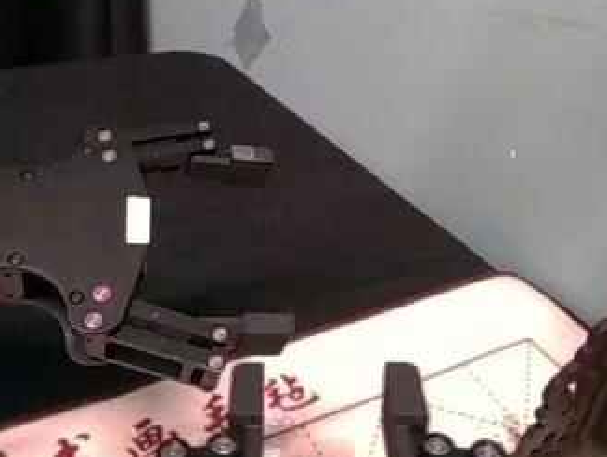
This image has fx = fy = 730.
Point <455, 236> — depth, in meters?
Looks like 0.518 m.
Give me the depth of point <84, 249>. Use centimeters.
25.0 cm, roughly.
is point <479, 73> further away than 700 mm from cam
No
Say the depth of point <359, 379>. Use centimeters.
The depth is 38.8 cm.
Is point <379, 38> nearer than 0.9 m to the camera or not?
Yes
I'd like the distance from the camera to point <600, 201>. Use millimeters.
About 416 mm from the camera.
